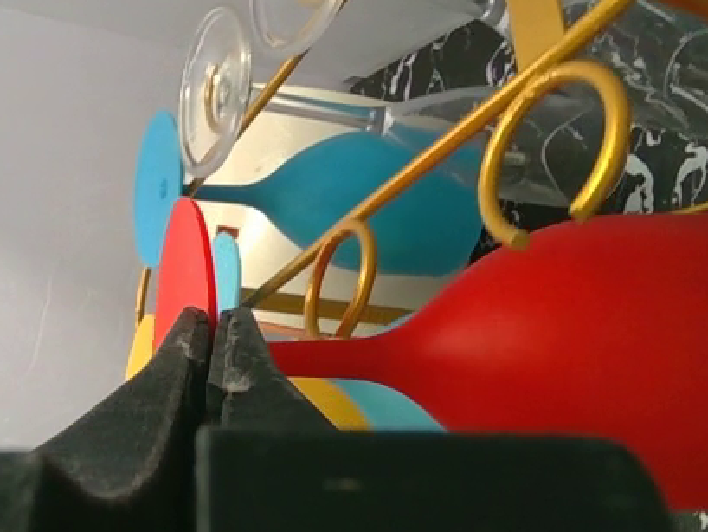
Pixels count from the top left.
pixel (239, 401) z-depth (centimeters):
9.4
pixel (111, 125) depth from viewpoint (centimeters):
77.6
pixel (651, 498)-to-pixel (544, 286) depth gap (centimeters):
13.9
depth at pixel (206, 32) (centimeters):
29.7
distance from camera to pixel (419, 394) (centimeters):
17.0
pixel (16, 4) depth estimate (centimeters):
72.5
